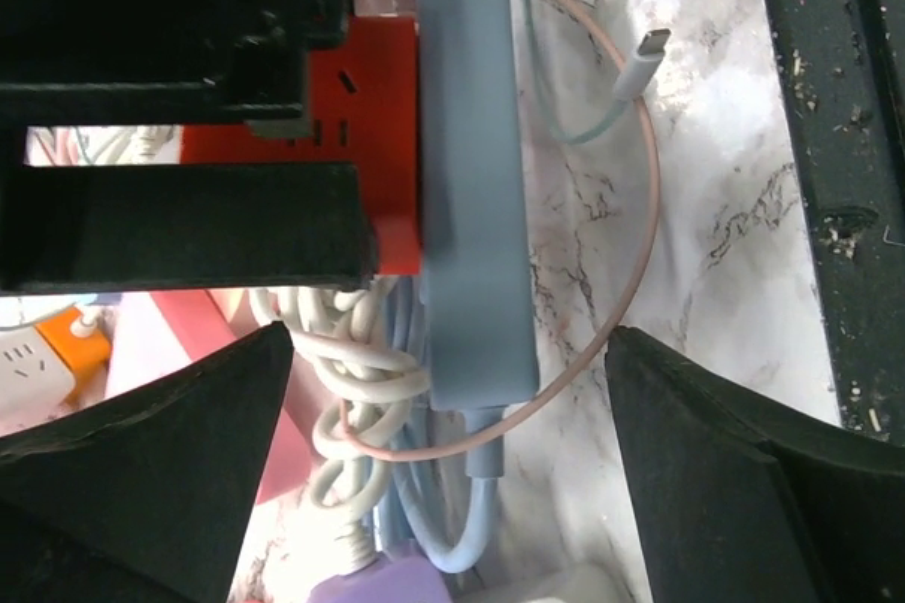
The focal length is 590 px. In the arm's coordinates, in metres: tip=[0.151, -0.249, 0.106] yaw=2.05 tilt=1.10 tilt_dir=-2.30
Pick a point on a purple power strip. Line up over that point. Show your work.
Purple power strip: pixel (400, 587)
Going straight down, the gripper lands at: (450, 343)
Offset right in the image ≈ -0.037 m
Offset up in the image ≈ -0.076 m
Image right, in the arm's axes = (cos(yaw), sin(yaw)) = (cos(2.05), sin(2.05)) = (-0.461, 0.887)
Image up, in the arm's axes = (-sin(yaw), cos(yaw)) = (-0.887, -0.461)
Move = offset right × image right + offset up × image up = -0.037 × (-0.461, 0.887) + (-0.076) × (-0.887, -0.461) = (0.084, 0.002) m
New position = tip + move = (0.151, -0.249) + (0.084, 0.002) = (0.235, -0.247) m
Distance to move = √(0.084² + 0.002²) = 0.084 m
Lined up already (within 0.02 m)? 0.084 ≥ 0.02, so no
